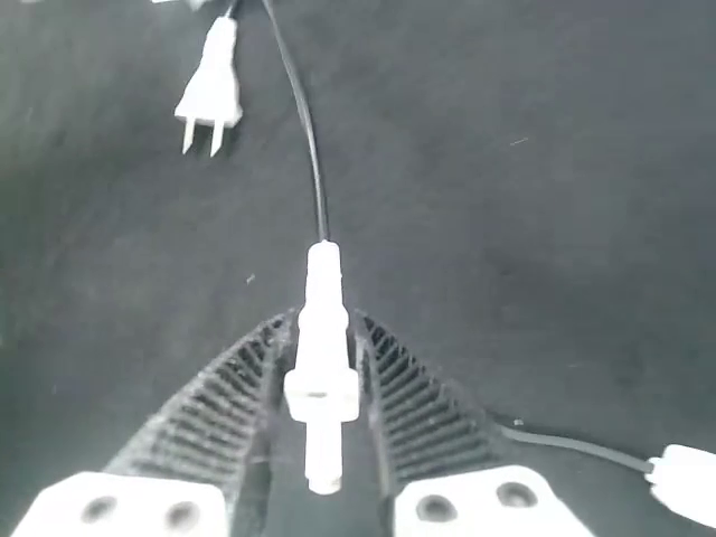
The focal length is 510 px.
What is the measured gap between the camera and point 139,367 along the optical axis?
0.756 ft

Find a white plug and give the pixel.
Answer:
[322, 337]

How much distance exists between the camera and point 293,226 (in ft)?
0.749

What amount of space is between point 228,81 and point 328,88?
1.69 inches

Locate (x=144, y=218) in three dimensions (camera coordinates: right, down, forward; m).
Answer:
(-0.092, -0.019, 0.227)

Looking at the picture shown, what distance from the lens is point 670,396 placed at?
23.8cm

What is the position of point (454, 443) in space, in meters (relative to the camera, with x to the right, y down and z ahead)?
(0.017, 0.031, 0.087)

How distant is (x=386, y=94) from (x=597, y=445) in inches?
7.42

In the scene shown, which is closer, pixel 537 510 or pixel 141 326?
pixel 537 510

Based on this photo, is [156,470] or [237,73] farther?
[237,73]

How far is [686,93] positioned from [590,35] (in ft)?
0.168

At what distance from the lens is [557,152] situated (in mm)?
229

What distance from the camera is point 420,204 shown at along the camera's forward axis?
0.751 feet

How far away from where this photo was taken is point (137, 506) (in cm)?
7.2

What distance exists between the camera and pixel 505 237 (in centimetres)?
23.1

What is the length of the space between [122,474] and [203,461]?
0.039 feet

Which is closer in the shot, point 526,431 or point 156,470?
point 156,470

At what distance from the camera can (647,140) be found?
9.03 inches
